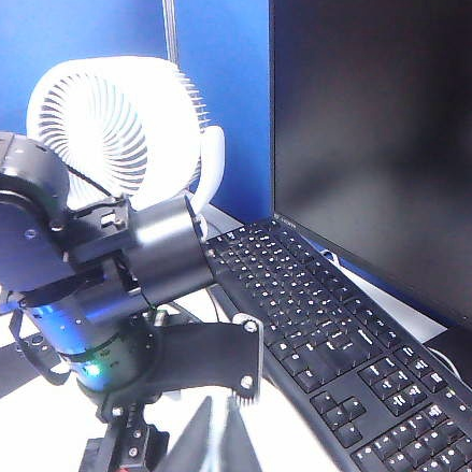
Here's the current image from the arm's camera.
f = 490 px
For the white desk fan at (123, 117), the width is 24.9 centimeters.
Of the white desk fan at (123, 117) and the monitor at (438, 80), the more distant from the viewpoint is the white desk fan.
